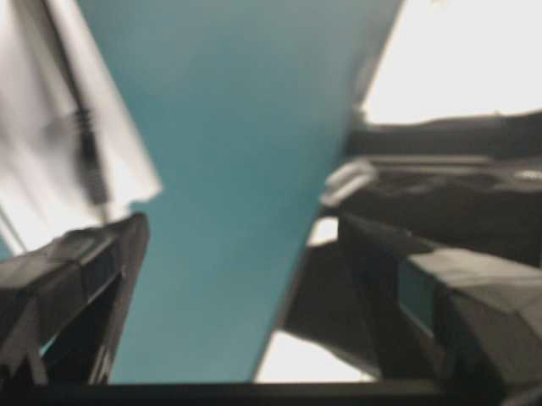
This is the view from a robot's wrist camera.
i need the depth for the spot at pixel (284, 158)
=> Around 0.325 m.
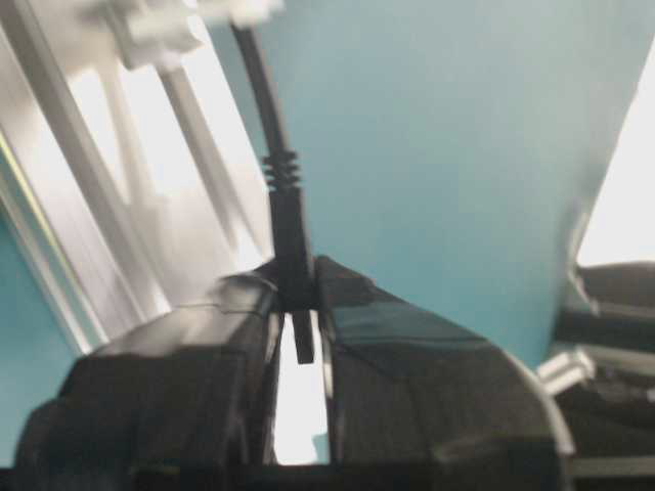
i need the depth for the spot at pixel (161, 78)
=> Around 0.153 m.
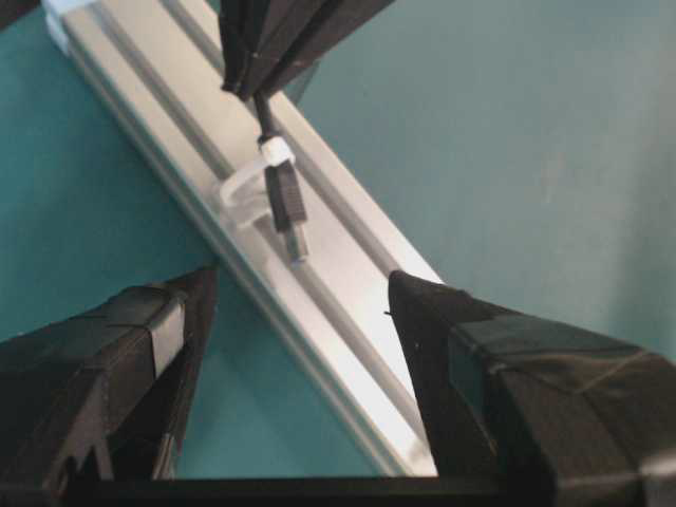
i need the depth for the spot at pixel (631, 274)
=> Around 0.309 m.
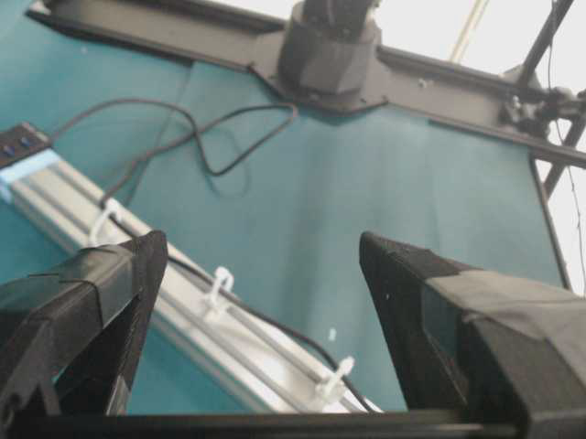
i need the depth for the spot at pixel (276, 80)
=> Around 0.785 m.
